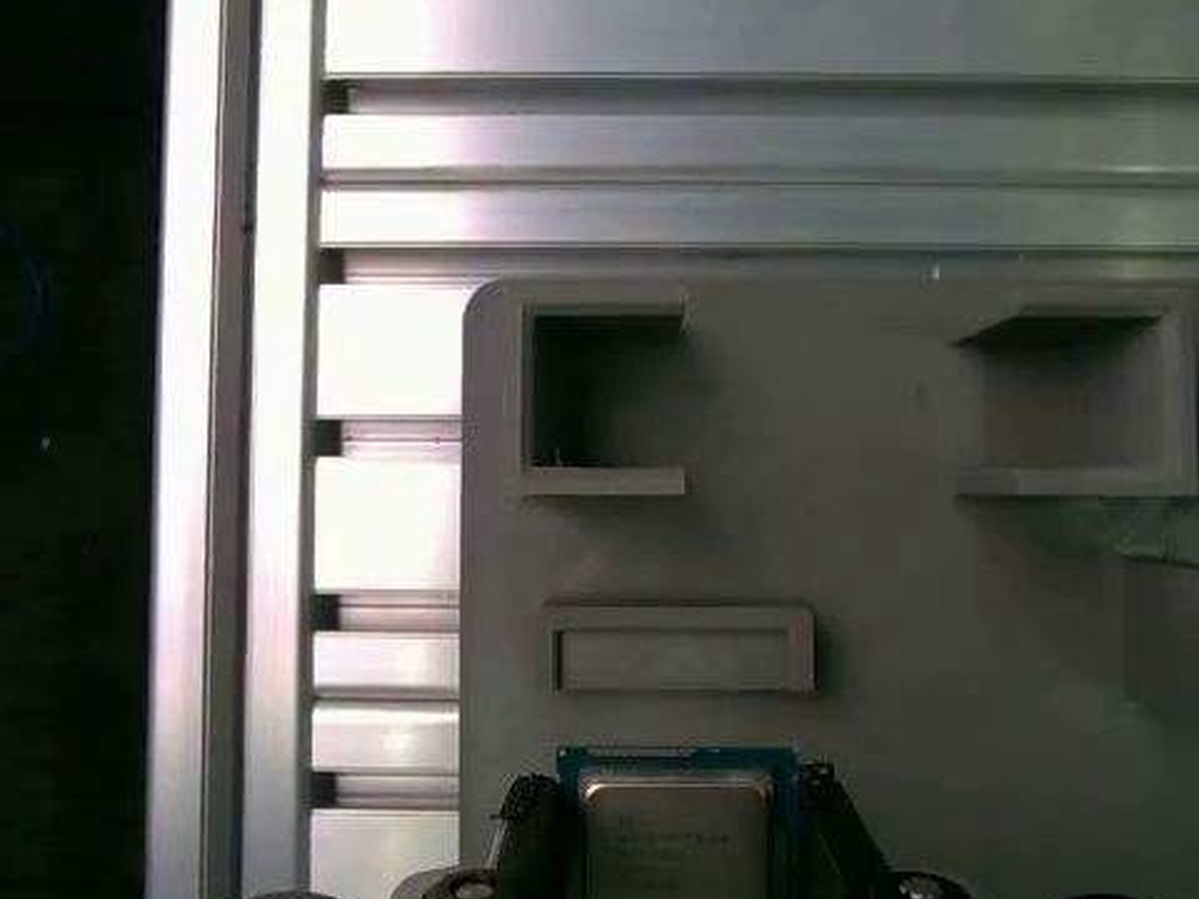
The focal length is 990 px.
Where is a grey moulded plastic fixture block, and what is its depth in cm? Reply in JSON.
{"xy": [1087, 378], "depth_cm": 20.7}
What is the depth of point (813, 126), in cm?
23.0
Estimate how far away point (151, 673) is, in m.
0.23
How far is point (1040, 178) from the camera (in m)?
0.23
